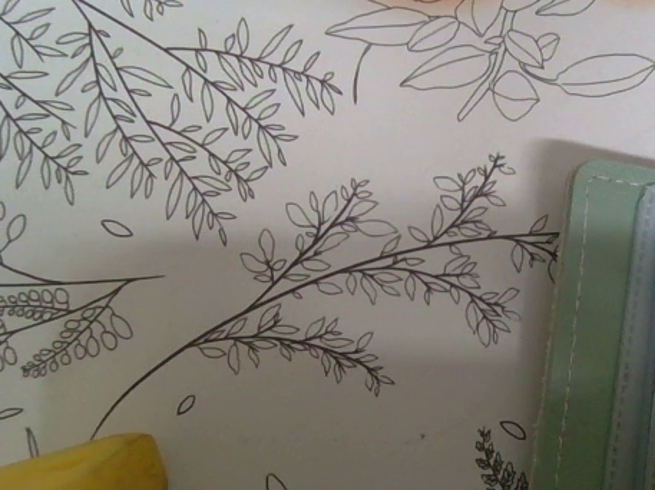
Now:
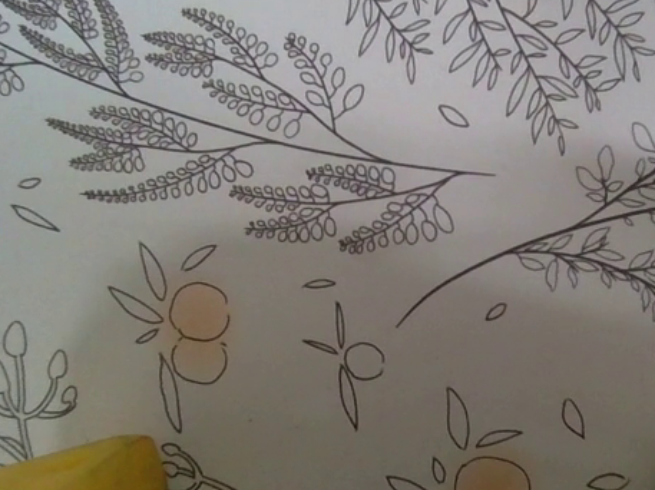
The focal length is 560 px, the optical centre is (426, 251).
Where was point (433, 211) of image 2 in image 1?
[110, 321]
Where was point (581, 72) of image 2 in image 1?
[230, 166]
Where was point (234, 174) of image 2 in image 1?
out of view
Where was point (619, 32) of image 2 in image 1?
[260, 124]
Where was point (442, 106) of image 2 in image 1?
[104, 221]
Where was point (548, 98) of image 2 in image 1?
[203, 195]
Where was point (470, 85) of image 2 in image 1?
[128, 196]
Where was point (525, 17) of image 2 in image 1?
[171, 126]
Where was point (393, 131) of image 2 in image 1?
[60, 252]
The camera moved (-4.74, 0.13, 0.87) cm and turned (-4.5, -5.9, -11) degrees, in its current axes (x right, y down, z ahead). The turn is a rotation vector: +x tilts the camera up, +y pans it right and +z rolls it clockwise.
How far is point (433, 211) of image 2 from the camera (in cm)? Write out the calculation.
In image 1: (110, 321)
Lens distortion: small
Without the rotation = (110, 321) rotated by (4.5, 5.9, 11) degrees = (180, 222)
Parallax in x = 180 - 433 = -253 px
Pixels from centre = 180 - 426 = -246 px
Depth = (focal length * move right - pixels from centre * move ahead) / parallax = (560 * (-4.74) - (-246) * 0.87) / (-253) = (-2654.4 - (-214.02)) / (-253) = -2440.38 / (-253) = 9.6 cm
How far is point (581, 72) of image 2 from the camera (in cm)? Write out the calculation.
In image 1: (230, 166)
Lens distortion: small
Without the rotation = (230, 166) rotated by (4.5, 5.9, 11) degrees = (313, 93)
Parallax in x = 313 - 581 = -268 px
Pixels from centre = 313 - 426 = -113 px
Depth = (focal length * move right - pixels from centre * move ahead) / parallax = (560 * (-4.74) - (-113) * 0.87) / (-268) = (-2654.4 - (-98.31)) / (-268) = -2556.09 / (-268) = 9.5 cm
